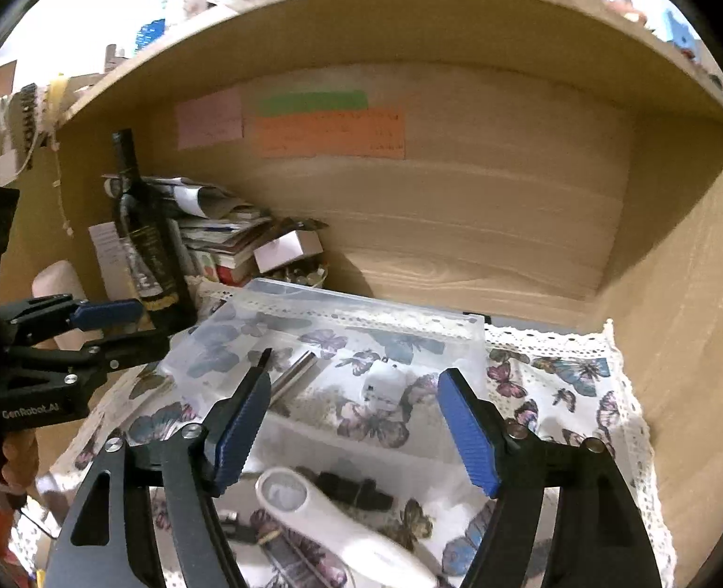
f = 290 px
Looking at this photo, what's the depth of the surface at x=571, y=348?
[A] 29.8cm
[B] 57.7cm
A
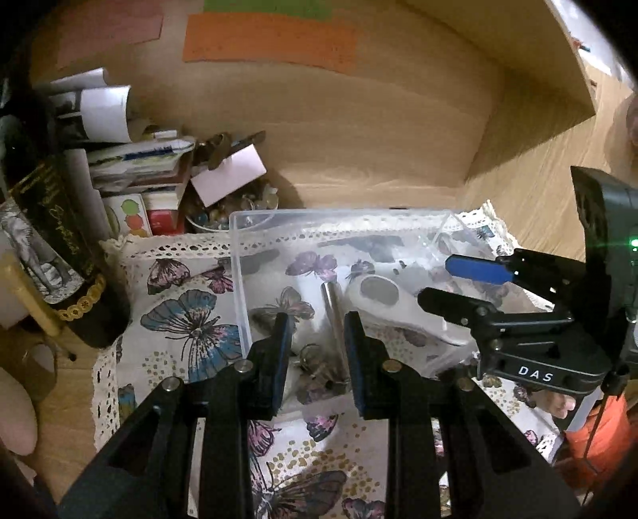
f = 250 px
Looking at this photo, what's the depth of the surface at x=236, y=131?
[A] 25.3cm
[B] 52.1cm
A
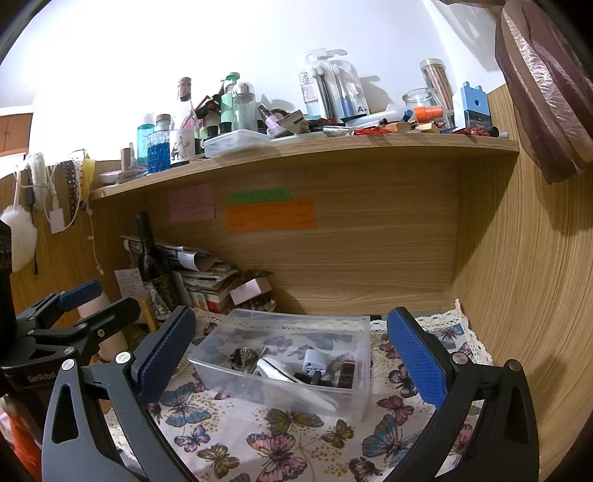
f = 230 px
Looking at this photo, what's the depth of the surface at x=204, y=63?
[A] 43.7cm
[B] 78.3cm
A
